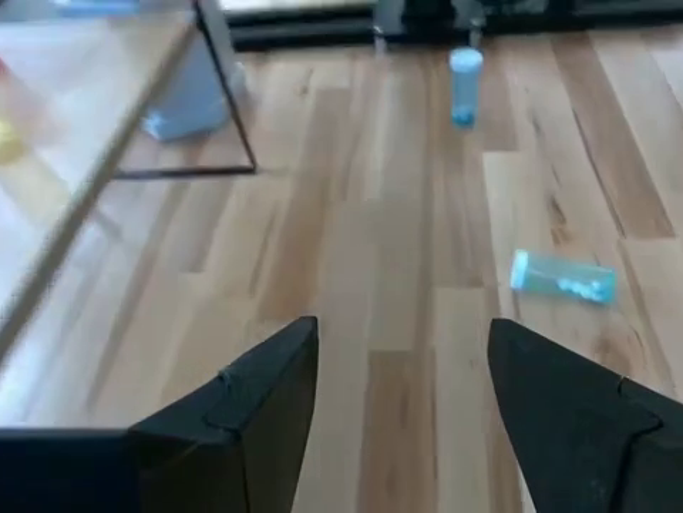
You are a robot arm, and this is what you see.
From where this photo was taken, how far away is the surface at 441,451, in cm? The surface at 441,451 sits about 25.7 cm away.
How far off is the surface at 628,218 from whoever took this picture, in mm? It's about 335 mm away.
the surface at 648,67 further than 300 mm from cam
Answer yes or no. Yes.
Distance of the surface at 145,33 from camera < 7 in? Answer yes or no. No.
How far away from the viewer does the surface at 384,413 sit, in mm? It's about 276 mm away.
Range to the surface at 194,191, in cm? 42.8 cm from the camera.
